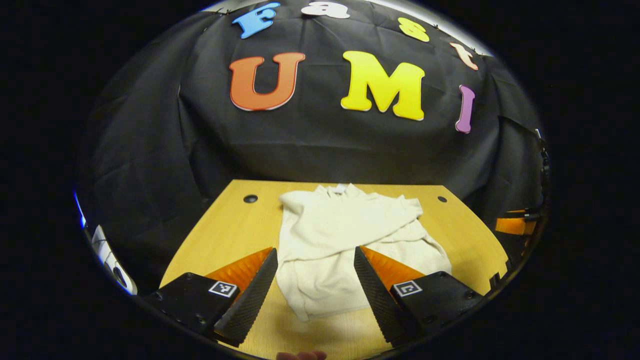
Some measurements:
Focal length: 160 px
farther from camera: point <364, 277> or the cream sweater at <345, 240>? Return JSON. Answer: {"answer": "cream sweater at <345, 240>"}
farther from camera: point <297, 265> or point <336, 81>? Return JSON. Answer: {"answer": "point <336, 81>"}
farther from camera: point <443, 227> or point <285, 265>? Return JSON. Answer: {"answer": "point <443, 227>"}
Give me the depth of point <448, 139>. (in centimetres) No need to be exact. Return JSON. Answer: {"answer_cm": 53}
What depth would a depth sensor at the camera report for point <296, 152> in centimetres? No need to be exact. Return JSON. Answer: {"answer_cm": 59}
